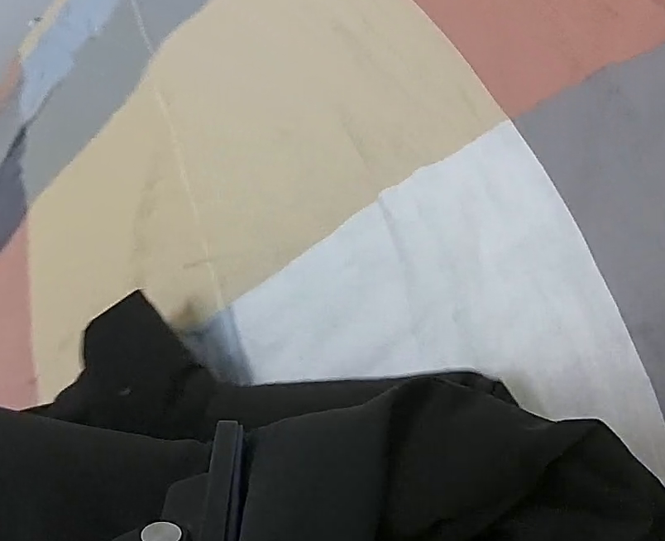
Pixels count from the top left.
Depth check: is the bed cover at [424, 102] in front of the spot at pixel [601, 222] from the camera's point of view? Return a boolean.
False

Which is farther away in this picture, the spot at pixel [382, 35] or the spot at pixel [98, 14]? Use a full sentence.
When the spot at pixel [382, 35] and the spot at pixel [98, 14] are compared by camera distance, the farther is the spot at pixel [98, 14].

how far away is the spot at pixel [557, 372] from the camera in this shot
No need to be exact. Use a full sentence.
The distance from the camera to the spot at pixel [557, 372] is 17cm.

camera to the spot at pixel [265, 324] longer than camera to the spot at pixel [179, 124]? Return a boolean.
False

